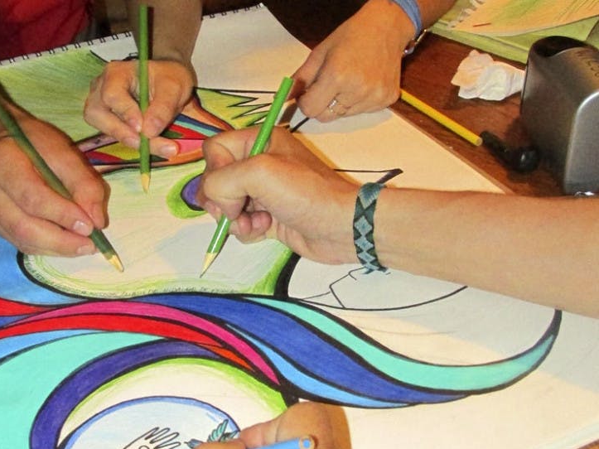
The wristband at (x=366, y=226) has a depth from the camera of 91 centimetres.
The real-world distance between the white tissue at (x=486, y=78) and the wristband at (x=366, y=226) is approximately 29 centimetres.
